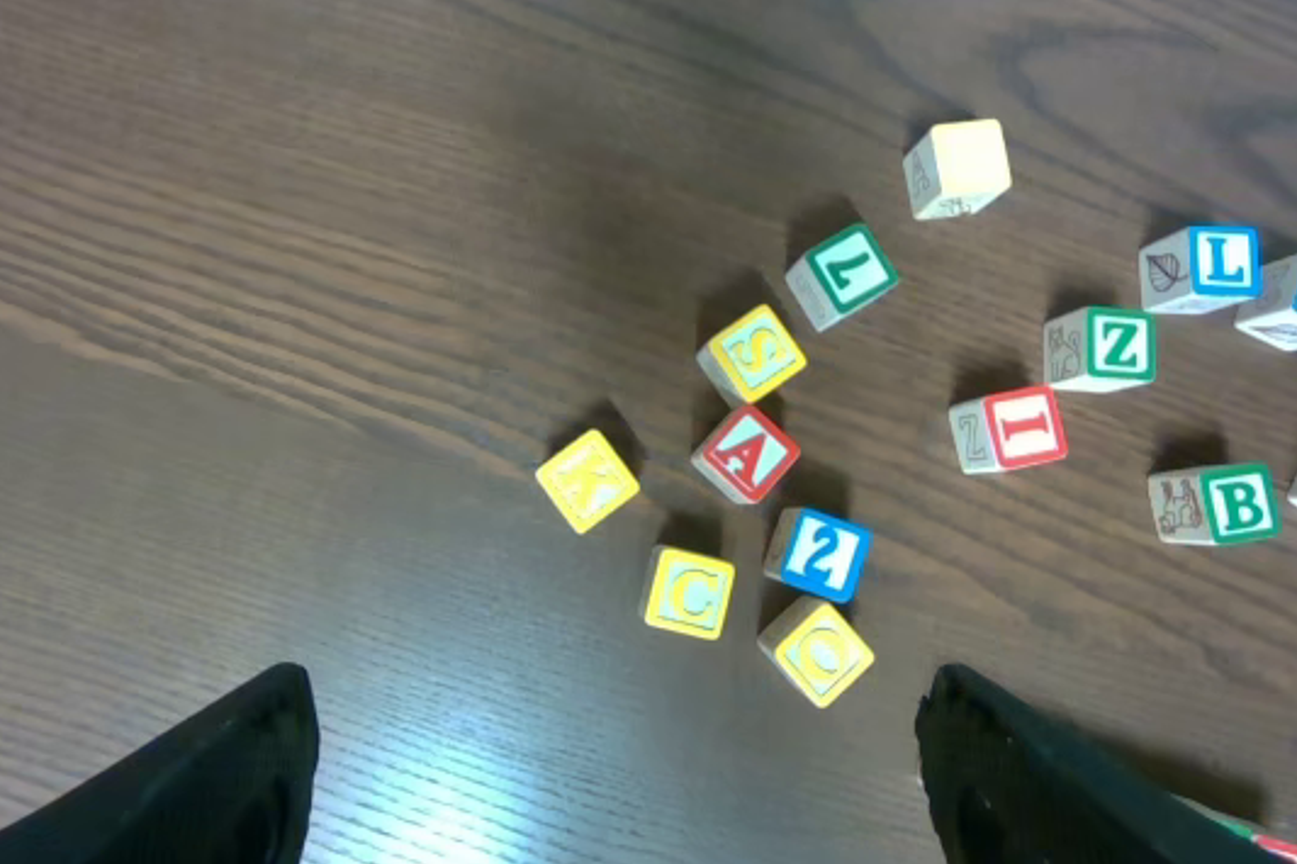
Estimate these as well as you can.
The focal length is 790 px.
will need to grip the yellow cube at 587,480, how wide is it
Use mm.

30

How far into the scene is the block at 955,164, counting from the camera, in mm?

325

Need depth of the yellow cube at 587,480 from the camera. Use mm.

305

